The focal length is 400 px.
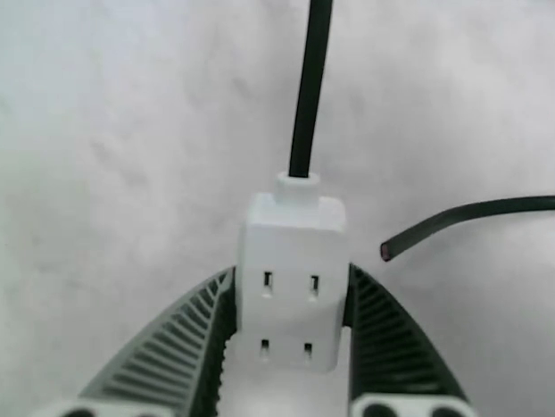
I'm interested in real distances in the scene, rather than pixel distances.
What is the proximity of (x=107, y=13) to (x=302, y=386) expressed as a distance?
6.46 inches

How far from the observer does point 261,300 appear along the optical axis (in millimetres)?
108

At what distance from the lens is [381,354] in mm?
88

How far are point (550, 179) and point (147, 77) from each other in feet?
0.510

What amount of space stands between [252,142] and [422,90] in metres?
0.066

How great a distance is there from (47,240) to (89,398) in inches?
4.33

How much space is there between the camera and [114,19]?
0.158 metres

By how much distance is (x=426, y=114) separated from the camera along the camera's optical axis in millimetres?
150

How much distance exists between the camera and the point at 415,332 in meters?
0.094

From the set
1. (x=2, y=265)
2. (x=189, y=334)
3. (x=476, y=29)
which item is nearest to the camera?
(x=189, y=334)

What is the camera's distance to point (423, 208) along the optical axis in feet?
0.497

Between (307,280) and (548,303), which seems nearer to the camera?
(307,280)

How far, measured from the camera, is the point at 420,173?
0.151 m

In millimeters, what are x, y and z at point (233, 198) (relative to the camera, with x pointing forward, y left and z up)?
(158, 17, 4)

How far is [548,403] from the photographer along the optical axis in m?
0.149

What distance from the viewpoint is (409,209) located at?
15.2 cm

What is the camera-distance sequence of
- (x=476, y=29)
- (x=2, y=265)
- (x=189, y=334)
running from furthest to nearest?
(x=2, y=265) → (x=476, y=29) → (x=189, y=334)

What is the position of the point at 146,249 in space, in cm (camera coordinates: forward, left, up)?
(16.3, 5.3, -1.7)

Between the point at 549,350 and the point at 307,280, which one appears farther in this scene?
the point at 549,350

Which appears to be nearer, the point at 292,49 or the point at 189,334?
the point at 189,334

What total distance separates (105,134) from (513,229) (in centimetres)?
16.0

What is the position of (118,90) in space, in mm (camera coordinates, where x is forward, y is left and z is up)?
(160, 63, 47)
